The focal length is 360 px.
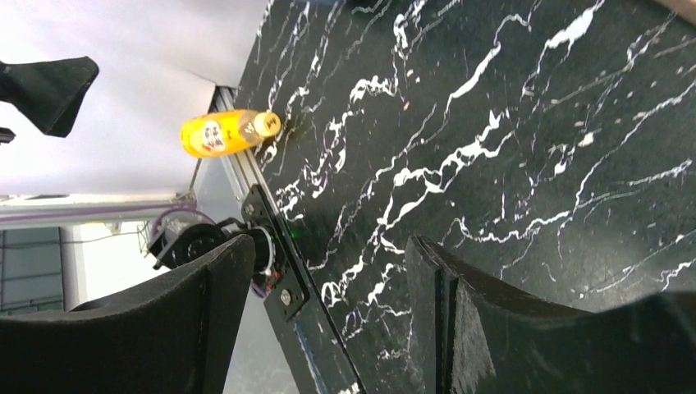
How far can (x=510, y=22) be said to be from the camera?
246 millimetres

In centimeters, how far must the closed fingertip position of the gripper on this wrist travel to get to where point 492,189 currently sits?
16.1

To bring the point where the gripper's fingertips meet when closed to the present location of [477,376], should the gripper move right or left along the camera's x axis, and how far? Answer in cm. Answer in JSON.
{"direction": "right", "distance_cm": 3.5}

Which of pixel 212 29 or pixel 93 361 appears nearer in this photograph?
pixel 93 361

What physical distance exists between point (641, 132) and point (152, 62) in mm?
612

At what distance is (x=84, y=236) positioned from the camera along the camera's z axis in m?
2.106

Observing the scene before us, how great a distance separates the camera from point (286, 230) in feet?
1.585

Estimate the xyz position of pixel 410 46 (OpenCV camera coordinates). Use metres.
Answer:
(0.055, -0.136, 0.313)

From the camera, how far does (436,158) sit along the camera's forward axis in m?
0.296

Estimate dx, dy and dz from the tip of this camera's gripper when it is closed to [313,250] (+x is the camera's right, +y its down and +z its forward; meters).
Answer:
(-0.033, 0.043, 0.282)

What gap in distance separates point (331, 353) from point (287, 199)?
0.200m

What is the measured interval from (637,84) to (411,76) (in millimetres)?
164

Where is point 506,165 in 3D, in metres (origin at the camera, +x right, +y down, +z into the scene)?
(0.112, -0.025, 0.251)

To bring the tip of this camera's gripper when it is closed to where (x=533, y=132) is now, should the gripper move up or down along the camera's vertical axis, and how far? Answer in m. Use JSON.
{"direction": "up", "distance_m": 0.063}

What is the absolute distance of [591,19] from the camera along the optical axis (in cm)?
21.0

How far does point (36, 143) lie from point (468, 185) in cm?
65.8

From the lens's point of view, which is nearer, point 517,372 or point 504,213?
point 517,372

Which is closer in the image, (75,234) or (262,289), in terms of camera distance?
(262,289)

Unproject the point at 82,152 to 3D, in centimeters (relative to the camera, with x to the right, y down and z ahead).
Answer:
(-45.7, -8.3, 60.5)

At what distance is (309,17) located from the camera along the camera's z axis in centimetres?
42.7

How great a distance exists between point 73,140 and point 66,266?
1914 mm

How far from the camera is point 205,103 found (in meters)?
0.646

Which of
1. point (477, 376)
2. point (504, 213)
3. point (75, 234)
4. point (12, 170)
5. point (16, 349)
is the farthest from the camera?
point (75, 234)

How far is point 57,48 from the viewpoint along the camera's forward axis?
476mm

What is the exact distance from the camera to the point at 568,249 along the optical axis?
0.223 m

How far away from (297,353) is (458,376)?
0.423 metres

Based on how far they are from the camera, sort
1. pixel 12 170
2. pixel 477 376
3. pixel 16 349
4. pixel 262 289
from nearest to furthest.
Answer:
pixel 16 349
pixel 477 376
pixel 262 289
pixel 12 170
